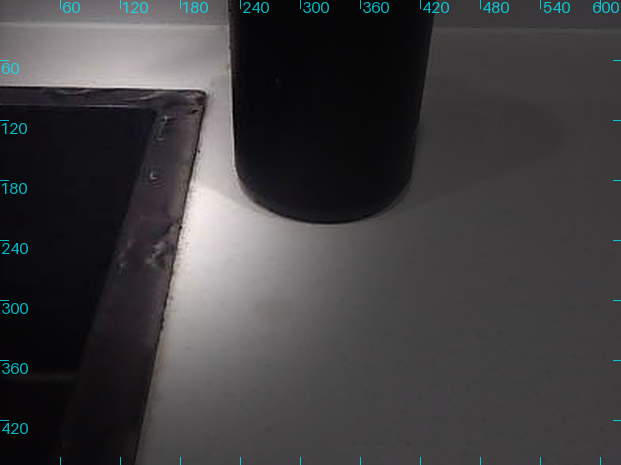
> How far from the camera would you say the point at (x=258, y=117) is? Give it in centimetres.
Along the camera's viewing axis, the point at (x=258, y=117) is 30.1 cm out.
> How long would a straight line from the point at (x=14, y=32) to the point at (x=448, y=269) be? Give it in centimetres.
Taking depth into account, the point at (x=14, y=32) and the point at (x=448, y=269) are 36.3 cm apart.
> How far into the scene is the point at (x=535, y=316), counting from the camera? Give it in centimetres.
The point at (x=535, y=316) appears at a camera distance of 27.1 cm.
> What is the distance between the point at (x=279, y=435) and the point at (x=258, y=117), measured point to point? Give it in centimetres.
The vector from the point at (x=279, y=435) to the point at (x=258, y=117) has a length of 13.9 cm.
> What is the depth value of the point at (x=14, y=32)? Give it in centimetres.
The distance from the camera to the point at (x=14, y=32) is 49.8 cm.
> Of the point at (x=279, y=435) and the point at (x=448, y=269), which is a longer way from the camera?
Given the point at (x=279, y=435) and the point at (x=448, y=269), the farther one from the lens is the point at (x=448, y=269).
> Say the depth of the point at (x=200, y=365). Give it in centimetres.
The image puts the point at (x=200, y=365) at a depth of 24.3 cm.
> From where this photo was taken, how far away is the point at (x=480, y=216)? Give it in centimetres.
In camera coordinates, the point at (x=480, y=216) has a depth of 32.7 cm.
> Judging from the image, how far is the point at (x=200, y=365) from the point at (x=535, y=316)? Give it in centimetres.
Measured in 3D, the distance from the point at (x=200, y=365) to the point at (x=535, y=316) is 12.6 cm.
